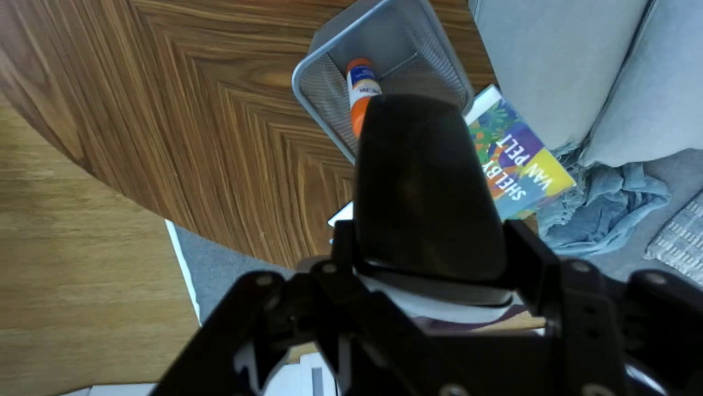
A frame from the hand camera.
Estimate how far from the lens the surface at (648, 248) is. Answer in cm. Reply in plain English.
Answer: Somewhere near 134.8 cm.
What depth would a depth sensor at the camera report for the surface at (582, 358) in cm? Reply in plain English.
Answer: The depth is 7.8 cm.
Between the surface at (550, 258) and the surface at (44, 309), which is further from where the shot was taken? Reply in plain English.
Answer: The surface at (44, 309) is farther.
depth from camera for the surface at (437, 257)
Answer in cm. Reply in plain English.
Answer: About 14.3 cm from the camera.
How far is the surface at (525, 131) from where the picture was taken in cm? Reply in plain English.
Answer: I'd say 38.1 cm.
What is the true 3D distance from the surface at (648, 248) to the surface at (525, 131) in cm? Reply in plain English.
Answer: Roughly 128.9 cm.
